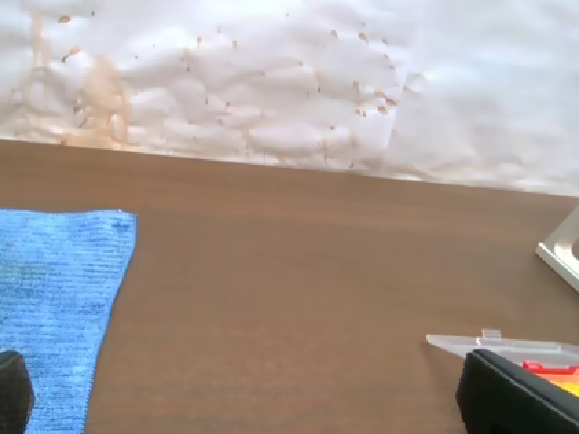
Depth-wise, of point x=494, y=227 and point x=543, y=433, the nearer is point x=543, y=433.
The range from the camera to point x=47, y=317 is 0.304 m.
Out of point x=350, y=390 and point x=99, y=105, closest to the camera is point x=350, y=390.
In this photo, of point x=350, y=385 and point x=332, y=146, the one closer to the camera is point x=350, y=385.
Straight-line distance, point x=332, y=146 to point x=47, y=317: 0.439 m.
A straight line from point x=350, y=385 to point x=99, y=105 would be 0.456 m long.
